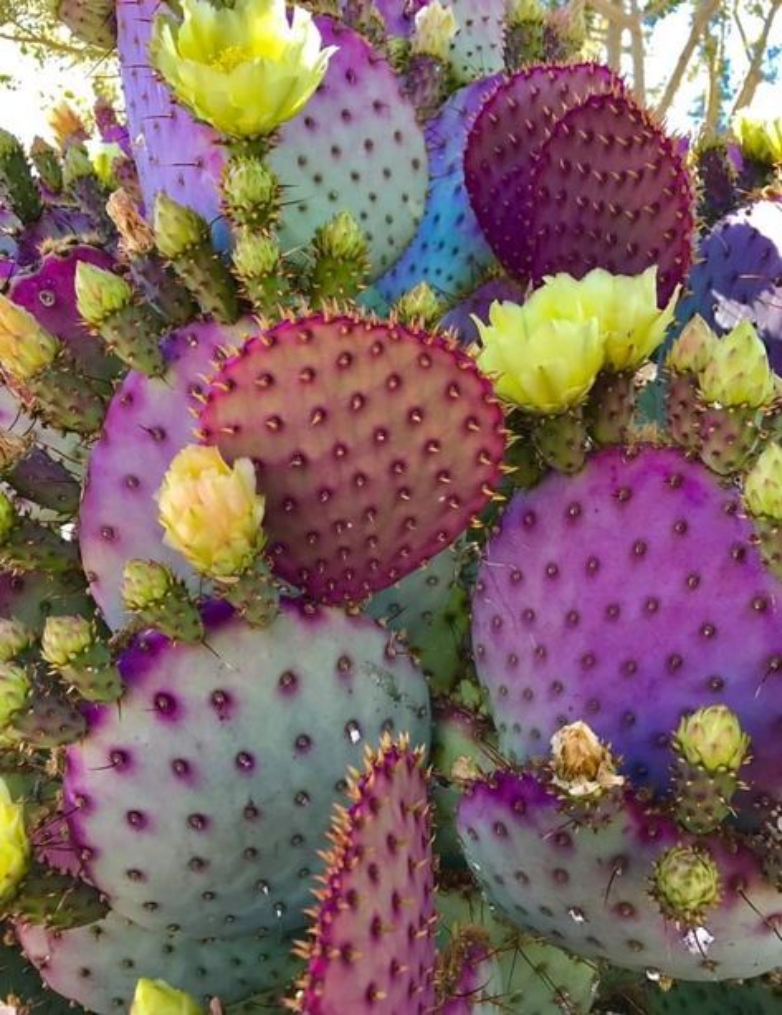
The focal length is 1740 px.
Question: With the gripper opened to 3 inches, will the green cactus bud seen at (738, 371) fit between the fingers?
Answer: Yes

Question: Would you say the cactus bud seen at (212, 511) is wider than 0.79 inches?
Answer: Yes

